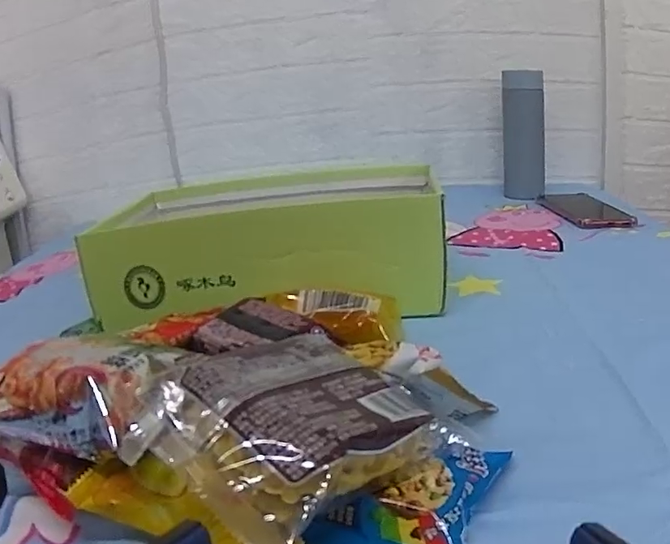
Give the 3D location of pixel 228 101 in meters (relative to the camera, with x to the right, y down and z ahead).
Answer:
(-0.167, -0.267, 0.904)

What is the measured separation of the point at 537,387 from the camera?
332 mm

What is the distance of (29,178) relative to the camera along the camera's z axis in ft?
3.146

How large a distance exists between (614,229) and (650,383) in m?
0.367

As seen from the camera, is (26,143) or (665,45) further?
(26,143)

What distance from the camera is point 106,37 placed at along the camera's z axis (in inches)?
34.64

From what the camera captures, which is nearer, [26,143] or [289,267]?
[289,267]

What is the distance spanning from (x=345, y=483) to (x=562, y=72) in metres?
0.827

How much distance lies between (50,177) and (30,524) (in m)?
0.830

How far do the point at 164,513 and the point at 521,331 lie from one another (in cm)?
27.4

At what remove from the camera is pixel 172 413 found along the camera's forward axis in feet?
0.727

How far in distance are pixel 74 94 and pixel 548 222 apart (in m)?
0.760

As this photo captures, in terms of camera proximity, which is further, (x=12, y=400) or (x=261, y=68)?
(x=261, y=68)

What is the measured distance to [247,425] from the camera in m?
0.210

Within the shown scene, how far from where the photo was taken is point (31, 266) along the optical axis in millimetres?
780

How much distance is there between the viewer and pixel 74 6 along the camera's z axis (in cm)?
86.4

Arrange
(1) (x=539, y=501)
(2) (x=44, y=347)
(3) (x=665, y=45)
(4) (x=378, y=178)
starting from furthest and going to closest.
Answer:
(3) (x=665, y=45), (4) (x=378, y=178), (2) (x=44, y=347), (1) (x=539, y=501)

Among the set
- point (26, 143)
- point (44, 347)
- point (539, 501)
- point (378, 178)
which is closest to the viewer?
point (539, 501)

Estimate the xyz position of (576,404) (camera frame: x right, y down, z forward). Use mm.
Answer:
(132, 71, 307)

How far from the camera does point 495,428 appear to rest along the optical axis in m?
0.295

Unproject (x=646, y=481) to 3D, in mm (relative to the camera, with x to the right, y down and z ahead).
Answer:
(143, 93, 238)

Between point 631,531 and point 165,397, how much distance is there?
0.199 m

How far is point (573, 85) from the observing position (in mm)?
853
